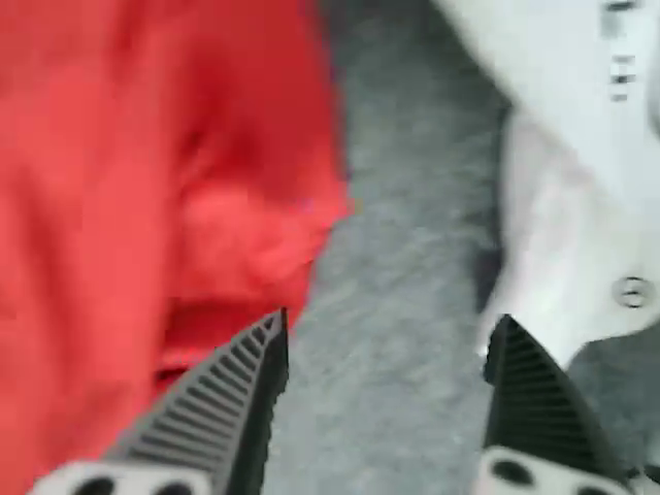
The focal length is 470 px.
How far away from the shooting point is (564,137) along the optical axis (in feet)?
0.528

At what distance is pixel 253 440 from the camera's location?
92mm

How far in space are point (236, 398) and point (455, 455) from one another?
0.188 metres

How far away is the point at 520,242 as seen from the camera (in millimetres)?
178

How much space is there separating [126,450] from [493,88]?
5.67 inches

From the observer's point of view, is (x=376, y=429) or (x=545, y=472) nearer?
(x=545, y=472)

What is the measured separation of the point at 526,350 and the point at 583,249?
0.090 m

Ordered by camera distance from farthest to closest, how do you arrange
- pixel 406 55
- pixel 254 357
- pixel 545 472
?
pixel 406 55 → pixel 254 357 → pixel 545 472

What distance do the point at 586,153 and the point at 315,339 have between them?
0.124 meters

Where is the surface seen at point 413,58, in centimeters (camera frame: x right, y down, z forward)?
(2.9, -5.8, 14.8)

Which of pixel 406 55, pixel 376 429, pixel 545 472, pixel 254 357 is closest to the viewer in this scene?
pixel 545 472

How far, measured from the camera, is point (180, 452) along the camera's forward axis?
80mm

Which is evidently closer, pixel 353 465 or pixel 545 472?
pixel 545 472

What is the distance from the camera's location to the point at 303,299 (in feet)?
0.621

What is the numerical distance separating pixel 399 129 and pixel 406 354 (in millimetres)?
100

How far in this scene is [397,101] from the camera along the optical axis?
5.98 inches

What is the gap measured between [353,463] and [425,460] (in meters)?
0.037

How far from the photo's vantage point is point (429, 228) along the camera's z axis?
17.6 cm

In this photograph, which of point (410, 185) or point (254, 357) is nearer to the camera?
point (254, 357)

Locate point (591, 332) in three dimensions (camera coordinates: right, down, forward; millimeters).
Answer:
(109, 36, 190)

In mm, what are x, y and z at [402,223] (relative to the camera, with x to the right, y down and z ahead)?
(30, -7, 174)

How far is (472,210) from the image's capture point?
0.571 ft

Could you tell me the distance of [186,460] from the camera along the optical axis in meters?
0.079
